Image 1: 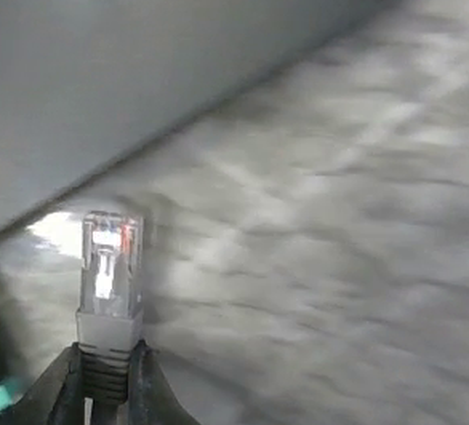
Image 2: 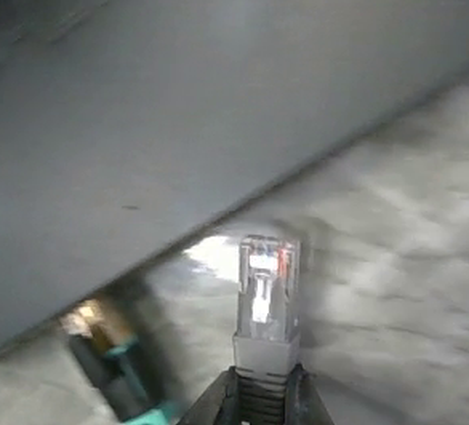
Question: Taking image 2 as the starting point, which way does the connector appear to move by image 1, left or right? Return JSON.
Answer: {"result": "left"}

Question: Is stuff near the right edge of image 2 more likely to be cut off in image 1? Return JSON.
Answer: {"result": "no"}

